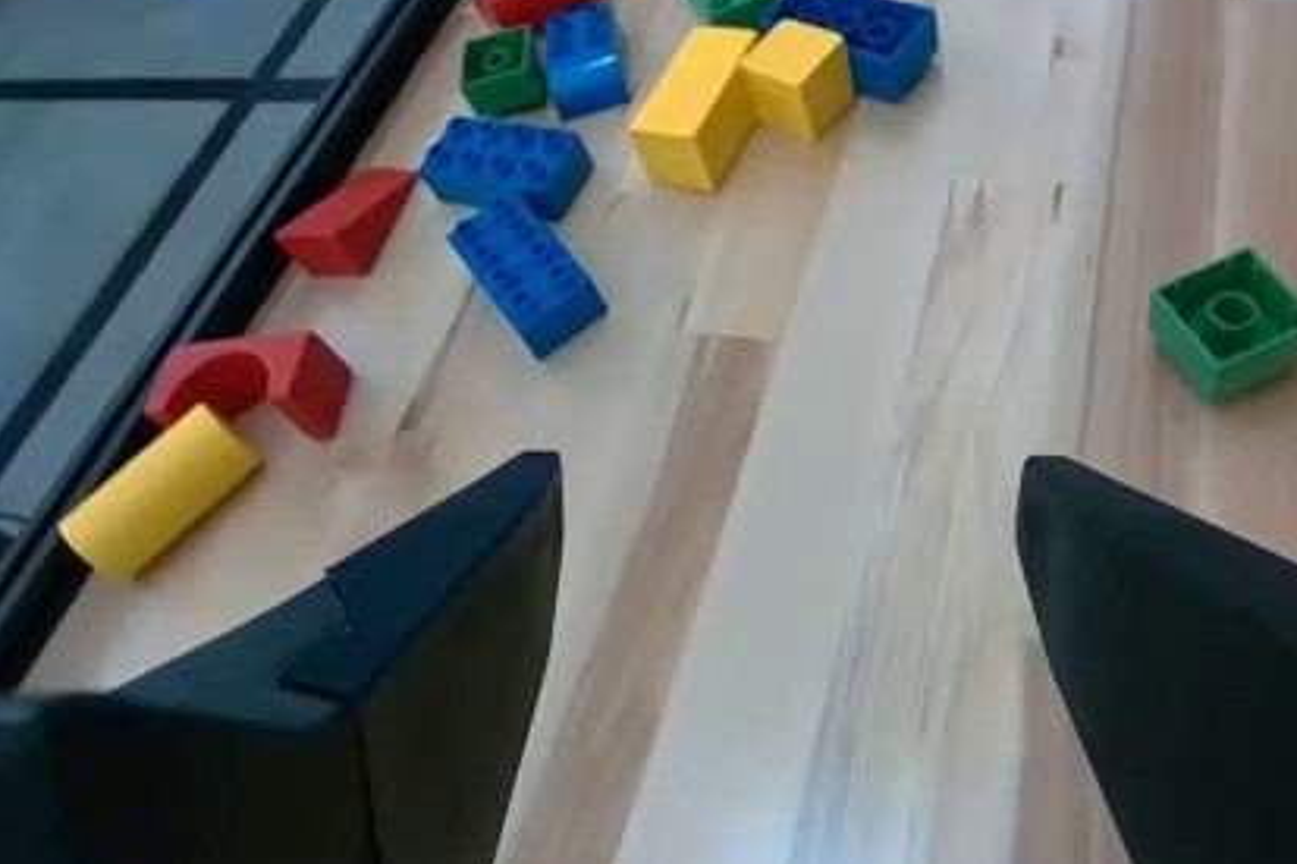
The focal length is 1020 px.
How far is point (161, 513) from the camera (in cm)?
34.6
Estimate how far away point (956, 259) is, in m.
0.34
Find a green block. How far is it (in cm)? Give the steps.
Pixel: (1232, 315)
Edges: (1171, 357), (1294, 295)
Span in the image = sqrt((1294 - 1171)^2 + (357 - 295)^2) = 138 px
Actual span ≈ 3.7 cm
Depth = focal length * actual span / span in the image = 1020 * 3.7 / 138 = 27.3 cm
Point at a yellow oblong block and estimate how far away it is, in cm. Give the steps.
Pixel: (177, 479)
Edges: (86, 558), (232, 431)
Span in the image = sqrt((232 - 86)^2 + (558 - 431)^2) = 194 px
Actual span ≈ 6.2 cm
Depth = focal length * actual span / span in the image = 1020 * 6.2 / 194 = 32.6 cm
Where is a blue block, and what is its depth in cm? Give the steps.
Pixel: (541, 287)
Edges: (493, 298), (561, 246)
Span in the image = sqrt((561 - 493)^2 + (298 - 246)^2) = 86 px
Actual span ≈ 3.0 cm
Depth = focal length * actual span / span in the image = 1020 * 3.0 / 86 = 35.6 cm
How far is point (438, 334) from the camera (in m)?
0.39
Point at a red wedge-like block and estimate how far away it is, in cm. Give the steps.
Pixel: (337, 234)
Edges: (300, 265), (410, 192)
Span in the image = sqrt((410 - 300)^2 + (265 - 192)^2) = 132 px
Actual span ≈ 5.4 cm
Depth = focal length * actual span / span in the image = 1020 * 5.4 / 132 = 41.7 cm
